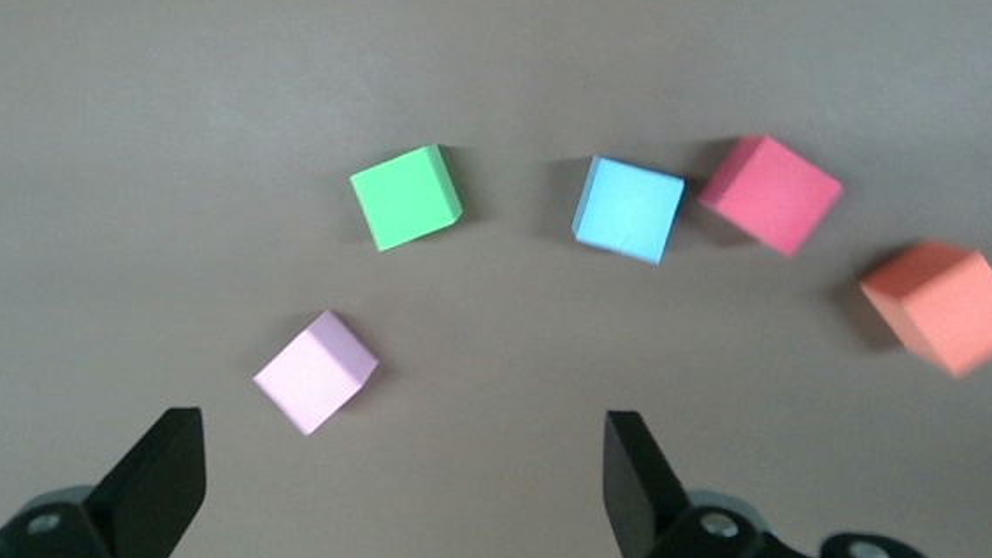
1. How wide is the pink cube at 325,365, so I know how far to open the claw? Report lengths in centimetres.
about 7.8 centimetres
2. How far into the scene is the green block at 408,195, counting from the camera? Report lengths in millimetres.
about 497 millimetres
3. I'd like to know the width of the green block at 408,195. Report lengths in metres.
about 0.069 metres
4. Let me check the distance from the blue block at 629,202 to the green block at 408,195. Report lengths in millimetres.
about 158 millimetres
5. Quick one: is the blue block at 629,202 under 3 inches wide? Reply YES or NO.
YES
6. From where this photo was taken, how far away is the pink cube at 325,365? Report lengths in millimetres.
about 519 millimetres
